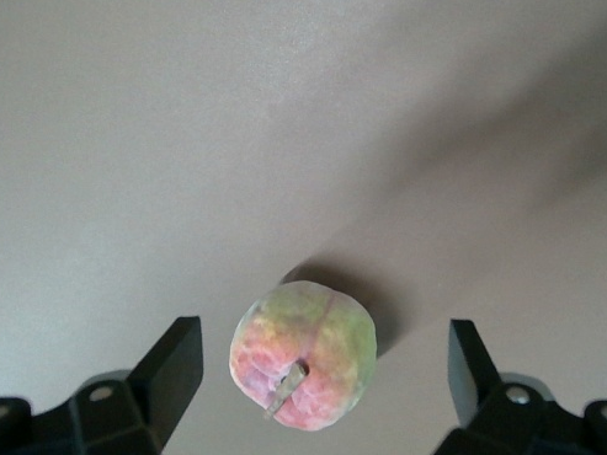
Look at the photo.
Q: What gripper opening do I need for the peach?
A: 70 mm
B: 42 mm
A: A
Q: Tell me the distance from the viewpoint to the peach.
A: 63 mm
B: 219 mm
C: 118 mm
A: B
